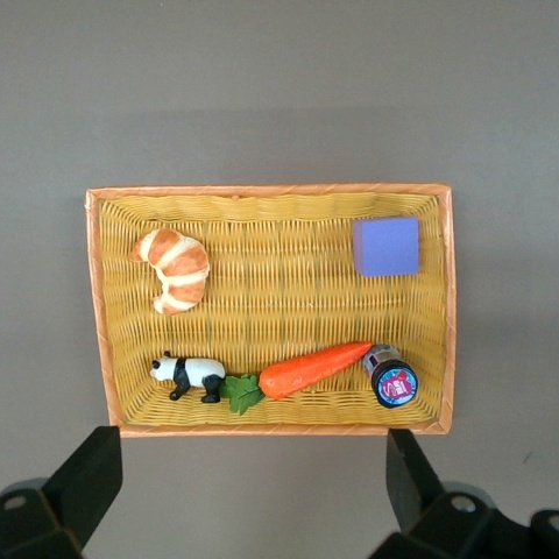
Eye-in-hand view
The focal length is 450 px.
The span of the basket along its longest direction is 0.397 m.
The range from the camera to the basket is 0.555 m.
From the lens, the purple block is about 0.486 m away.
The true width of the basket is 0.277 m.
